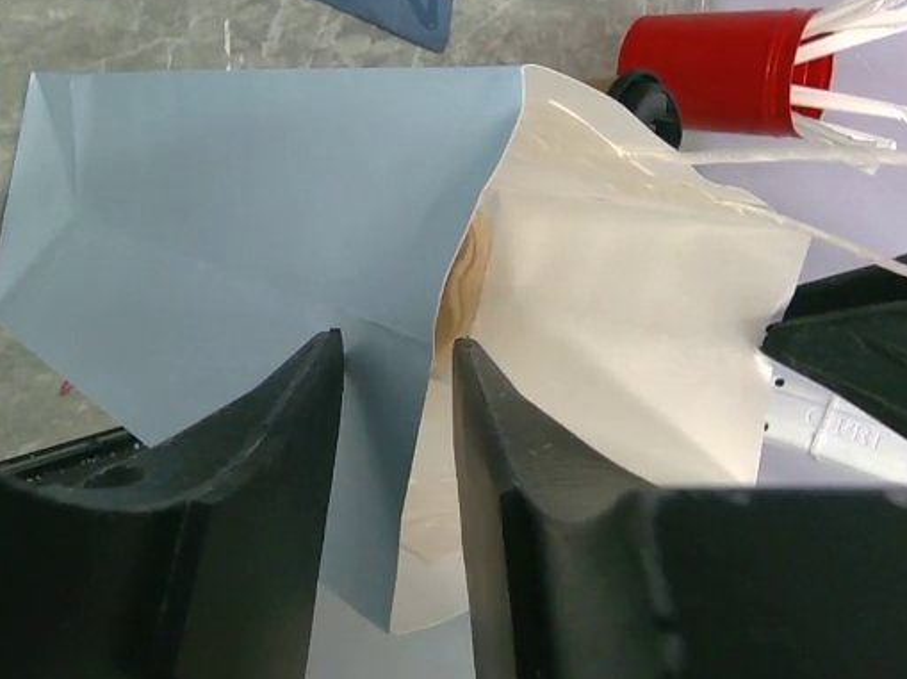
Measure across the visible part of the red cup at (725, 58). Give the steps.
Real size ≈ 10.1 cm
Endpoints: (725, 13), (725, 130)
Apparent size = 130 - 13 = 117 px
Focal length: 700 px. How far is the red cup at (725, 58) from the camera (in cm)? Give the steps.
Distance from the camera = focal length * real size / apparent size = 700 * 10.1 / 117 = 60.4 cm
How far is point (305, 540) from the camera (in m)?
0.101
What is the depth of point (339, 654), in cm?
52.8
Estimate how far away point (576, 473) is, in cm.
7.7
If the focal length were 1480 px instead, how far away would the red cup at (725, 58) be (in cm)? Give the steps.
Distance from the camera = focal length * real size / apparent size = 1480 * 10.1 / 117 = 127.8 cm
